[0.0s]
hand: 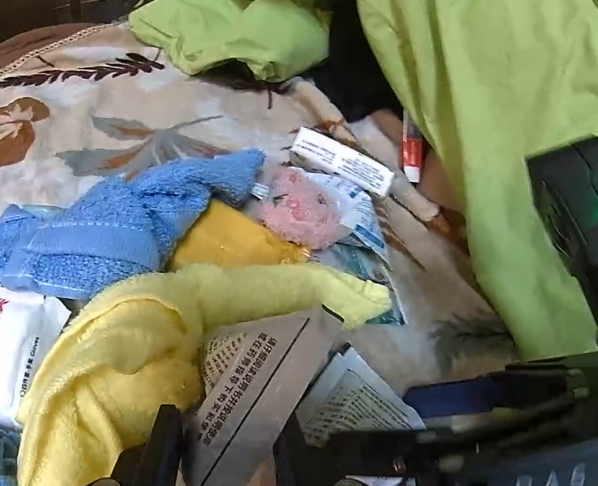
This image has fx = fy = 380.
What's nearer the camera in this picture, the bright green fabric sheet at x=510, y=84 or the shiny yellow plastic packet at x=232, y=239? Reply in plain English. The shiny yellow plastic packet is closest.
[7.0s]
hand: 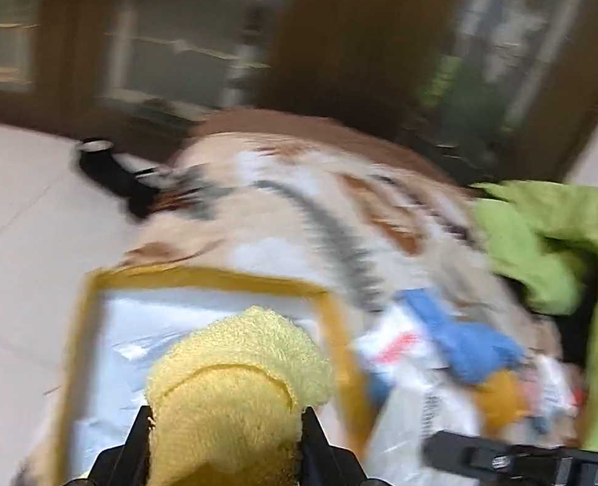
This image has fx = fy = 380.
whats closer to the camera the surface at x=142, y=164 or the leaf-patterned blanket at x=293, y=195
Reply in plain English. It's the leaf-patterned blanket at x=293, y=195.
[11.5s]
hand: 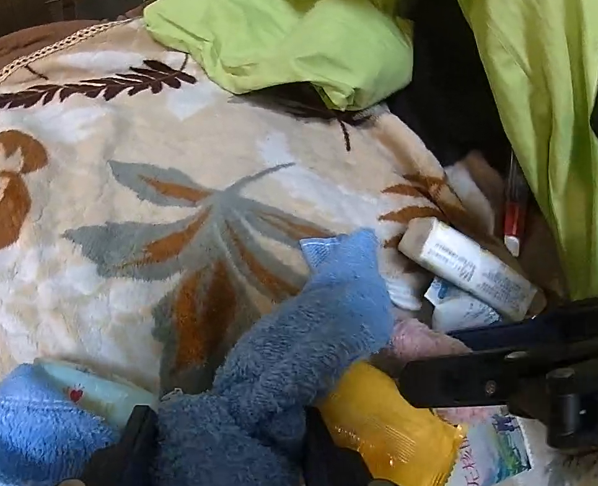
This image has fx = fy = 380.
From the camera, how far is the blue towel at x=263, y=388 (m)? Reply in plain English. Estimated at 0.108 m.
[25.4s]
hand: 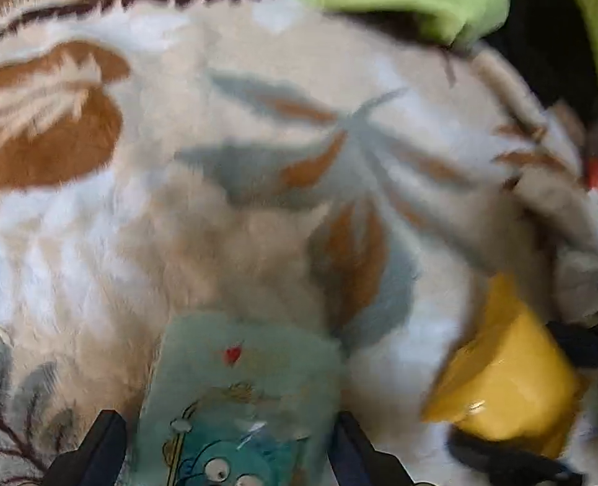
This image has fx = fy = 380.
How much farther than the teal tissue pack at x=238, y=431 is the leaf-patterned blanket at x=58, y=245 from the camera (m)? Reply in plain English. 0.031 m farther.
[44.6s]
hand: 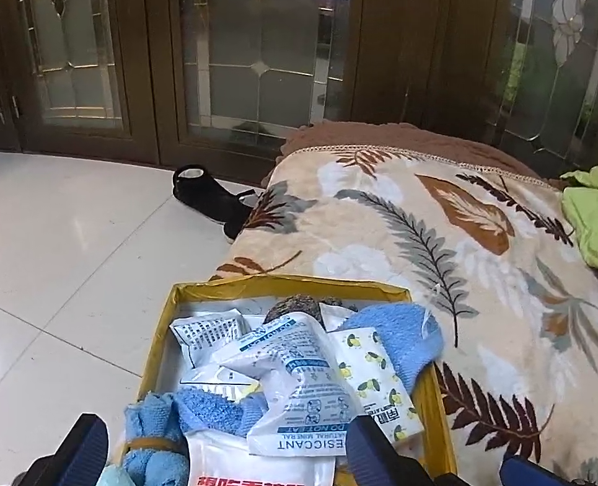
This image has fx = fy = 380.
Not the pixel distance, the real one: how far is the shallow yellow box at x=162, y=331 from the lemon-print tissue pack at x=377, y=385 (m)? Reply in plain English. Around 0.150 m, point to point.
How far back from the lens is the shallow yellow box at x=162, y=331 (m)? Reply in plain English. Approximately 0.249 m.
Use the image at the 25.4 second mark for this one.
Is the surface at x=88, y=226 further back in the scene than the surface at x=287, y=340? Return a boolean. True
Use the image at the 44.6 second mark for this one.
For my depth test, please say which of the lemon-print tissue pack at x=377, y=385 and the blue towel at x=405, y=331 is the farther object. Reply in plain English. Looks like the blue towel.
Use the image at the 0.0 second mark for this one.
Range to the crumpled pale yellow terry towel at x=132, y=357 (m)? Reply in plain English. I'd say 0.112 m.
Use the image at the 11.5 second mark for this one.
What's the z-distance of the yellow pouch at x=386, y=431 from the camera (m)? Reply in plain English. It's roughly 0.124 m from the lens.
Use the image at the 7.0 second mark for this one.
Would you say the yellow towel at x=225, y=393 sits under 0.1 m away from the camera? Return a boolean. True
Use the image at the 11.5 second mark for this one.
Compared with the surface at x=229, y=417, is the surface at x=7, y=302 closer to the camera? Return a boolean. False
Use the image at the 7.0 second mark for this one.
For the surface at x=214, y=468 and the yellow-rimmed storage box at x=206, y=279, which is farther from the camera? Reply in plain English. The yellow-rimmed storage box at x=206, y=279 sits farther back.
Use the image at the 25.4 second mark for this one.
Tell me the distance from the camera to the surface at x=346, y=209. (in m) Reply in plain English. The camera is 0.163 m from the surface at x=346, y=209.
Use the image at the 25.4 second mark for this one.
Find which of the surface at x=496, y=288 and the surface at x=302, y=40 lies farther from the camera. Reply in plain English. The surface at x=302, y=40 lies farther out.
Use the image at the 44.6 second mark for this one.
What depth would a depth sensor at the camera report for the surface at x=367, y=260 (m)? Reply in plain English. I'd estimate 0.375 m.
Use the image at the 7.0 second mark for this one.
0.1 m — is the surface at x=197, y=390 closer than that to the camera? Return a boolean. True
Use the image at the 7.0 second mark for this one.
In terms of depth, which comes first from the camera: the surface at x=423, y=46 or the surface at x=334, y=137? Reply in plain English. Should be the surface at x=334, y=137.
